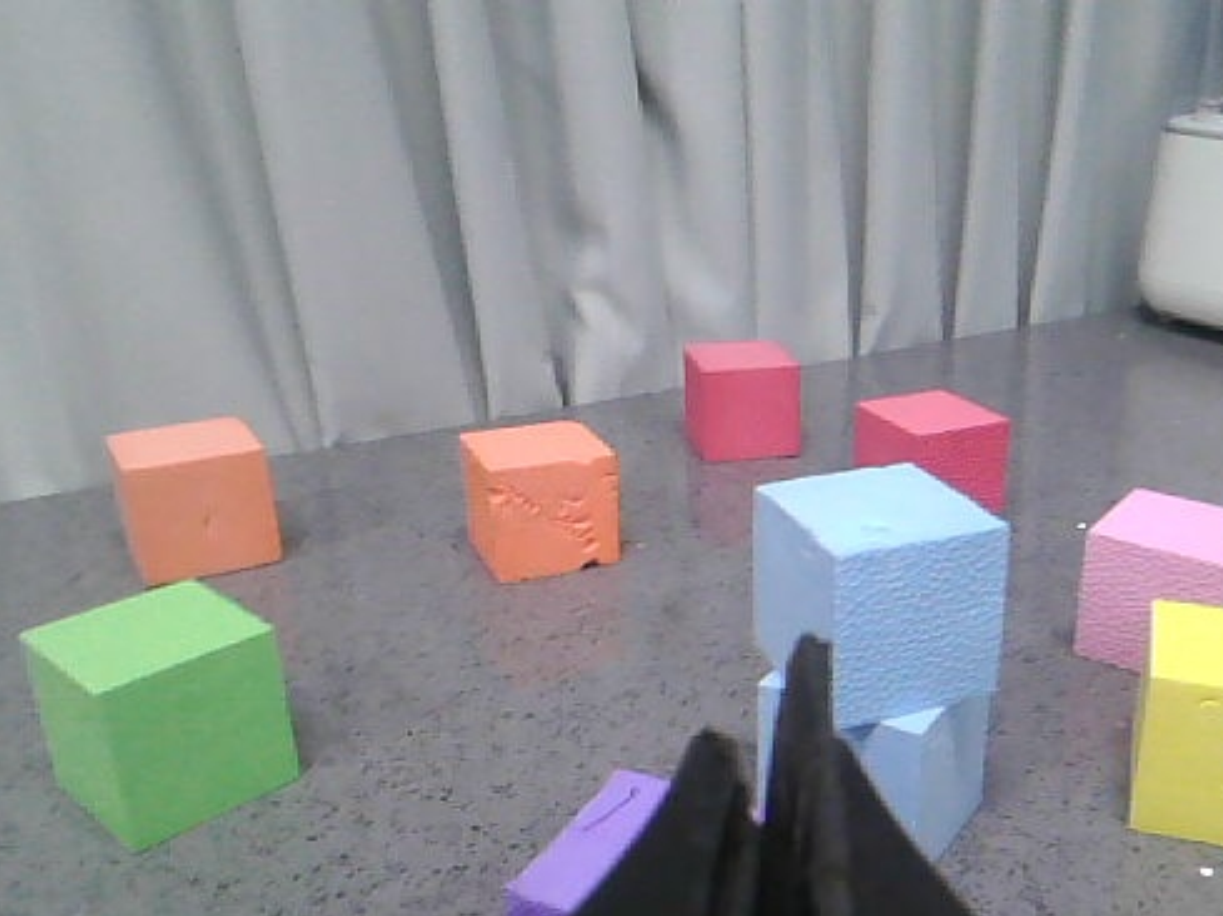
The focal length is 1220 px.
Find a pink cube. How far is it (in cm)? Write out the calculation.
Position in the image: (939, 431)
Opposite edges: (858, 412), (1007, 464)
Span in the image = √((1007 − 858)² + (464 − 412)²) = 158 px
Actual span ≈ 8.5 cm
Distance from the camera = focal length × actual span ÷ span in the image = 1220 × 8.5 ÷ 158 = 65.6 cm
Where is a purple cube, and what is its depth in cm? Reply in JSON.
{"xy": [561, 877], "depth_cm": 31.2}
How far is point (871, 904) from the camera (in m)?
0.085
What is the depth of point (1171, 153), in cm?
102.5
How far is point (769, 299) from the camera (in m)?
0.927
